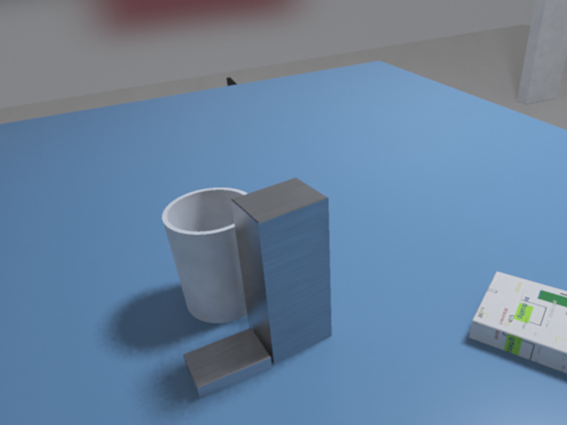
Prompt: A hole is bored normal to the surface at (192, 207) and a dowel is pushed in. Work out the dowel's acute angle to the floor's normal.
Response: 88 deg

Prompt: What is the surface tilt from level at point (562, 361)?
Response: 90 deg

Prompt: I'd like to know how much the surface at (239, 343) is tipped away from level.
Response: 0 deg

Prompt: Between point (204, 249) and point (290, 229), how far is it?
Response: 10cm

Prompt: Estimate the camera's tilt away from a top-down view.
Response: 60 deg

